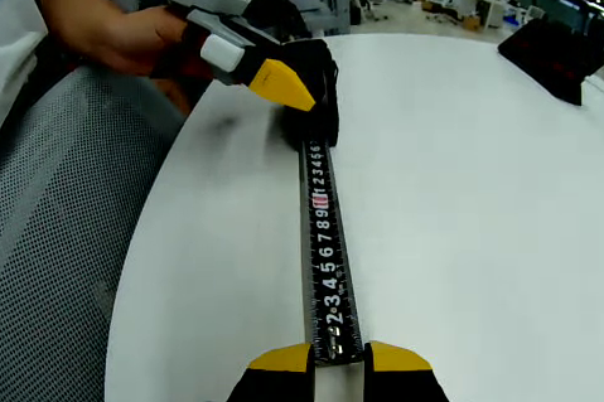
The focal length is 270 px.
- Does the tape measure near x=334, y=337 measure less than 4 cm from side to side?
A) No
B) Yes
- B
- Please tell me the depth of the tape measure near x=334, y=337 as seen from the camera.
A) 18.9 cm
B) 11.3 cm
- B
